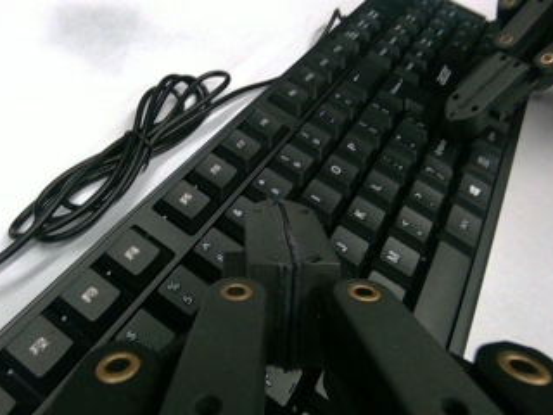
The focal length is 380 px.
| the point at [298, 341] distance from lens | 8.5 centimeters |
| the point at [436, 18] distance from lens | 28.5 centimeters |
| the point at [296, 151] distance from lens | 17.0 centimeters |
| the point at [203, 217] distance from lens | 14.1 centimeters |
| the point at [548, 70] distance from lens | 18.3 centimeters |
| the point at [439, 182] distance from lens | 18.3 centimeters |
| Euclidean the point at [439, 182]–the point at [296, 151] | 7.0 centimeters |
